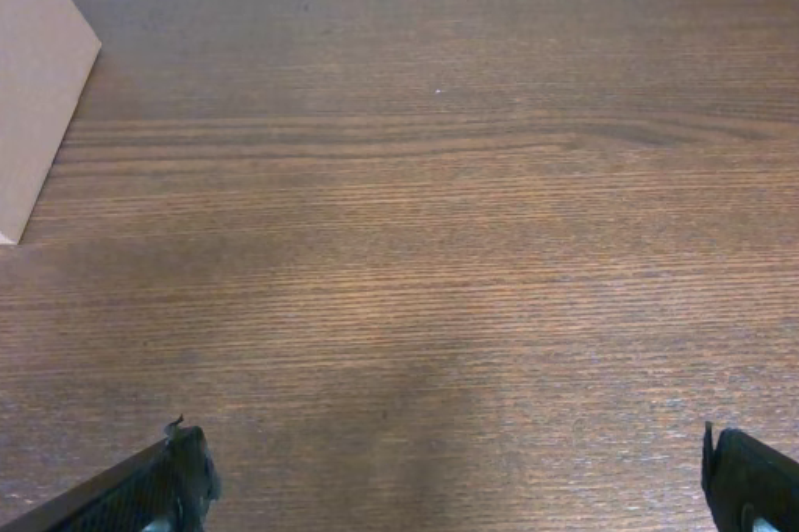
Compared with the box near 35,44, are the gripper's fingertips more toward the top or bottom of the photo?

bottom

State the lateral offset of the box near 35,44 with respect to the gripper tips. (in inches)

left: 7.8 inches

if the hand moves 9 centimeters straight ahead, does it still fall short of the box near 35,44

yep

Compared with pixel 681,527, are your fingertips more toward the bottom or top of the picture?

top

